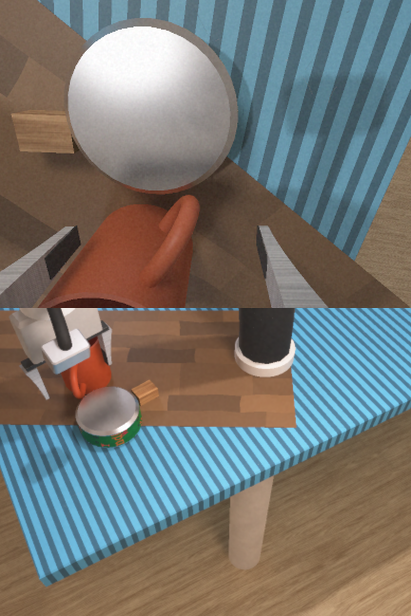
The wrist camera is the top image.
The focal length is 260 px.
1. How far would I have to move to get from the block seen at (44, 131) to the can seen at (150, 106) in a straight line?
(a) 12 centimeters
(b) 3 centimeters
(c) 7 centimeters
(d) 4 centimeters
c
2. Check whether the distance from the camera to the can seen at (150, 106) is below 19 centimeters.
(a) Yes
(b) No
a
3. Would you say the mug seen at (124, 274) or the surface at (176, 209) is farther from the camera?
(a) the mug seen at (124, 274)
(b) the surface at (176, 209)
b
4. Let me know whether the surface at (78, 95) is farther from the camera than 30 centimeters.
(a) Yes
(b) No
b
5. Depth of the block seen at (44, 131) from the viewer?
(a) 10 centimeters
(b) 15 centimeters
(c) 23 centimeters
b
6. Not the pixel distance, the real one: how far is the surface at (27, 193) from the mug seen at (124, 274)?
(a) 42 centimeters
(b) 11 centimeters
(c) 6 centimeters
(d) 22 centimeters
b
